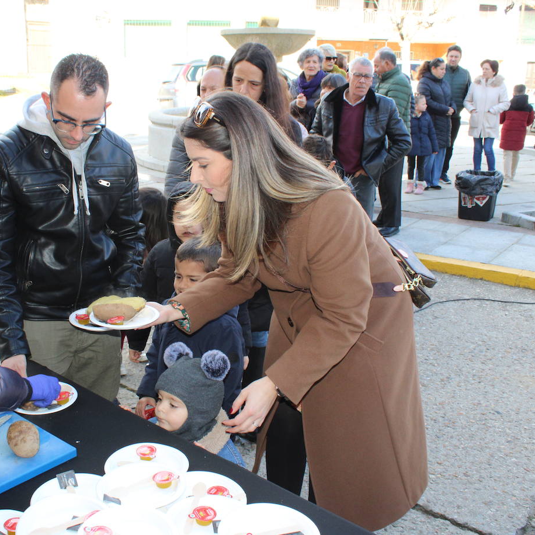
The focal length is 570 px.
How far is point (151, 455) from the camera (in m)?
1.697
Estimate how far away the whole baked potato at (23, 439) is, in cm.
170.5
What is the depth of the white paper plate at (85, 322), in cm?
224.7
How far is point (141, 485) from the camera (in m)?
1.549
